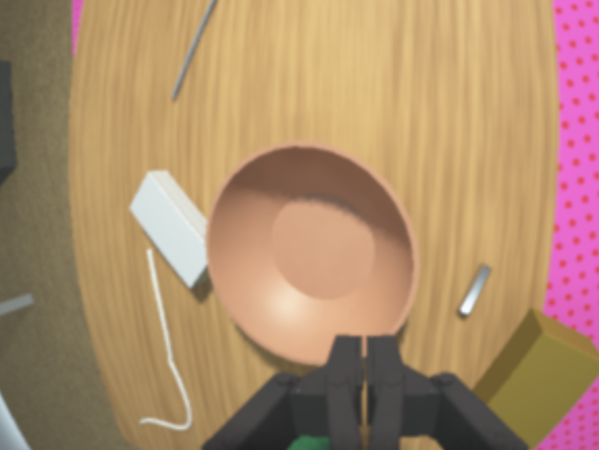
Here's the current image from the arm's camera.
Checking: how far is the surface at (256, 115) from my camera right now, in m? That's 0.237 metres.
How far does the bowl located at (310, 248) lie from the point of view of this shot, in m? 0.232 metres from the camera.
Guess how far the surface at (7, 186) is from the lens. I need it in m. I'd estimate 1.752 metres.
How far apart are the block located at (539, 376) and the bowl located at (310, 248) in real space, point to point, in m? ~0.156 metres
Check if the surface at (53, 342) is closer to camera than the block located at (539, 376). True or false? False.
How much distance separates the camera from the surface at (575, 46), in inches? Looks like 6.0 inches.
